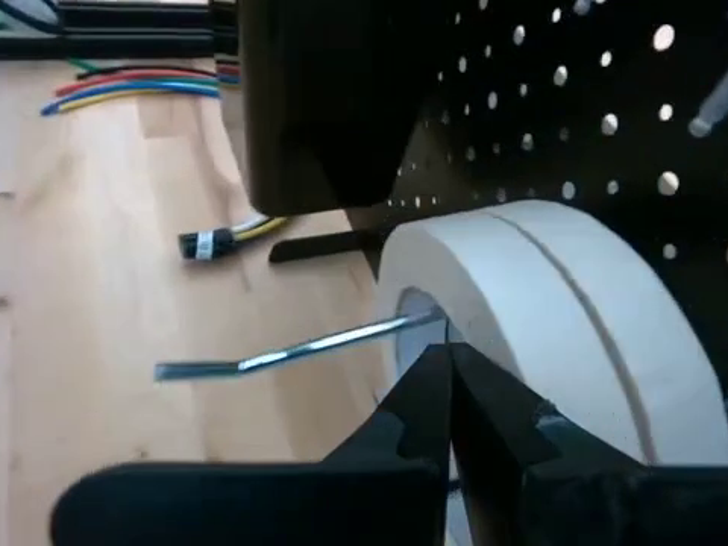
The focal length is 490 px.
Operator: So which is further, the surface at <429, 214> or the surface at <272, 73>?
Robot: the surface at <429, 214>
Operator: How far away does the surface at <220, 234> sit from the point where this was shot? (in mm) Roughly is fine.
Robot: 341 millimeters
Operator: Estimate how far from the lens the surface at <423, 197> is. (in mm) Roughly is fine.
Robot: 243 millimeters
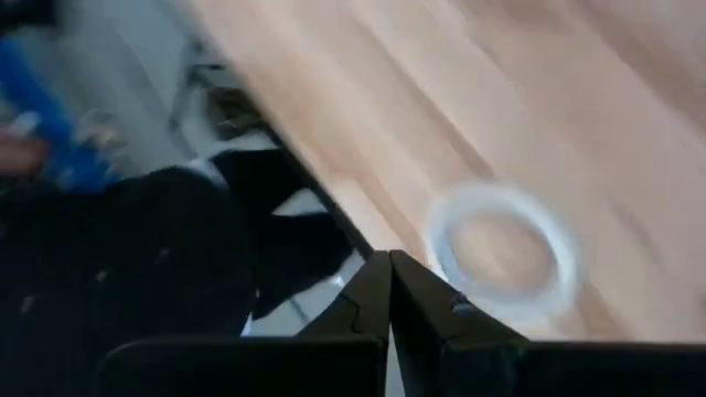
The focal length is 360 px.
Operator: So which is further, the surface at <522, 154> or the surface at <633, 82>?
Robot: the surface at <522, 154>
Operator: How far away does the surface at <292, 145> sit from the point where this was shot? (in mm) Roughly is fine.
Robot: 360 millimeters
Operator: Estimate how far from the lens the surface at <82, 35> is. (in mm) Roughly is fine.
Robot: 3019 millimeters
